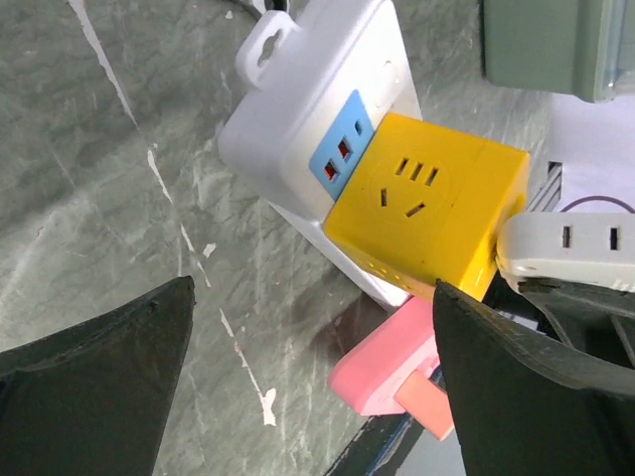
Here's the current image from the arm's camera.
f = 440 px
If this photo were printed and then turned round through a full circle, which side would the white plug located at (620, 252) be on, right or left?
Right.
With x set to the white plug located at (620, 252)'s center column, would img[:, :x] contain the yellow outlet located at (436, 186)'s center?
Yes.
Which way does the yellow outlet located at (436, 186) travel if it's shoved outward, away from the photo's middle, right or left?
Right.
